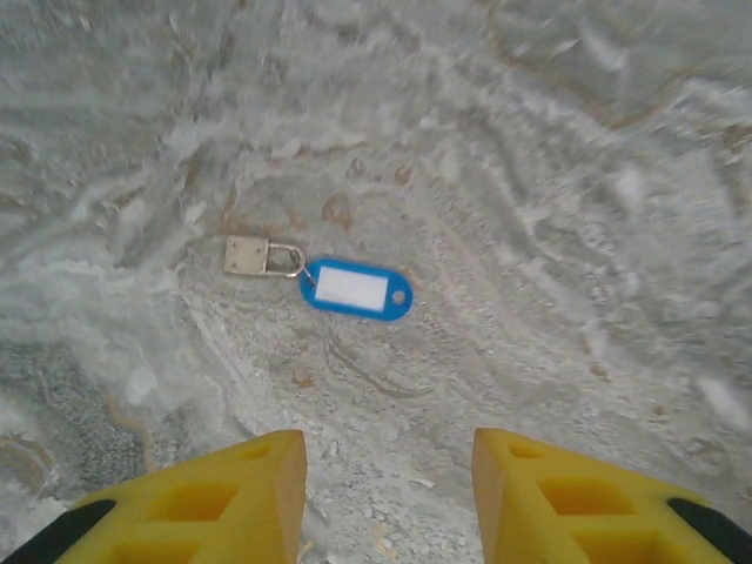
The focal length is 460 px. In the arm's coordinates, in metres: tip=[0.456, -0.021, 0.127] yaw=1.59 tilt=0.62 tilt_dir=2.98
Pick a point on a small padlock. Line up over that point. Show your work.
Small padlock: pixel (247, 255)
Spot straight below the gripper: (357, 404)
Error right in the picture ≈ -0.048 m
Error up in the picture ≈ 0.063 m
Picture right, in the arm's axes = (cos(yaw), sin(yaw)) = (cos(1.59), sin(1.59)) = (-0.019, 1.000)
Picture up, in the arm's axes = (-sin(yaw), cos(yaw)) = (-1.000, -0.019)
Move = error right * picture right + error up * picture up = -0.048 * (-0.019, 1.000) + 0.063 * (-1.000, -0.019) = (-0.062, -0.049) m
New position = tip + move = (0.456, -0.021) + (-0.062, -0.049) = (0.394, -0.070) m
Distance to move = sqrt((-0.062)^2 + (-0.049)^2) = 0.079 m
Lined up already (within 0.02 m)? 0.079 >= 0.02, so no
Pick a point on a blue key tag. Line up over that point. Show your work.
Blue key tag: pixel (354, 288)
Spot straight below the gripper: (357, 404)
Error right in the picture ≈ -0.002 m
Error up in the picture ≈ 0.050 m
Picture right, in the arm's axes = (cos(yaw), sin(yaw)) = (cos(1.59), sin(1.59)) = (-0.019, 1.000)
Picture up, in the arm's axes = (-sin(yaw), cos(yaw)) = (-1.000, -0.019)
Move = error right * picture right + error up * picture up = -0.002 * (-0.019, 1.000) + 0.050 * (-1.000, -0.019) = (-0.050, -0.003) m
New position = tip + move = (0.456, -0.021) + (-0.050, -0.003) = (0.406, -0.024) m
Distance to move = sqrt((-0.050)^2 + (-0.003)^2) = 0.050 m
Lined up already (within 0.02 m)? 0.050 >= 0.02, so no
